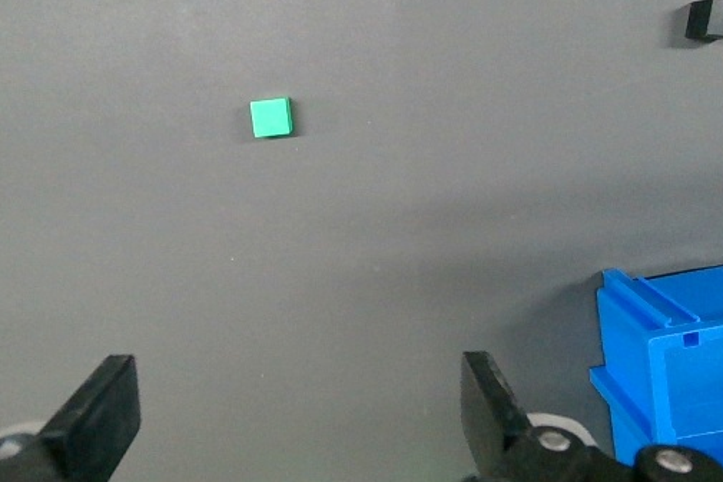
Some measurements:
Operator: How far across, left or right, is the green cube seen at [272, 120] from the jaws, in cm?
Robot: 5.4 cm left, more or less.
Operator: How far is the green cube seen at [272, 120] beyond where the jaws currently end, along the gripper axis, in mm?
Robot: 396 mm or so.
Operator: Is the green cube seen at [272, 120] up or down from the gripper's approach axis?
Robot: You'd move up.
